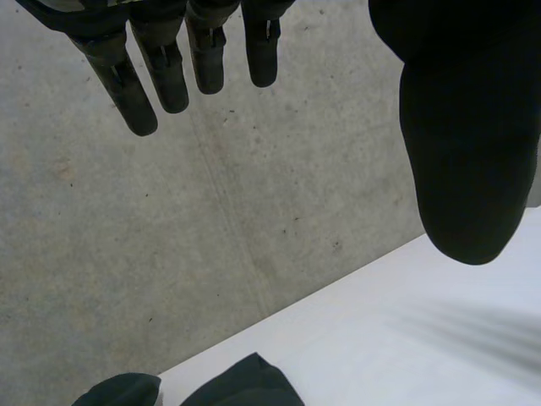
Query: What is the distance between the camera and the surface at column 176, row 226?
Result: 63.0 cm
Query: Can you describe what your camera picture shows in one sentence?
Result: The black fingers of my robotic hand are spread above a speckled grey floor-like surface and a plain white surface, with dark green, fabric-like shapes at the bottom edge.
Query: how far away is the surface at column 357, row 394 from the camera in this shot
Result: 37.9 cm
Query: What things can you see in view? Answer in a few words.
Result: Black robot fingers, concrete-like grey surface, white surface, dark green fabric-like items
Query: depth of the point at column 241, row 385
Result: 41.8 cm
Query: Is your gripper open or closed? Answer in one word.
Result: Open
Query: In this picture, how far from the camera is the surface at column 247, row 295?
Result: 67.8 cm
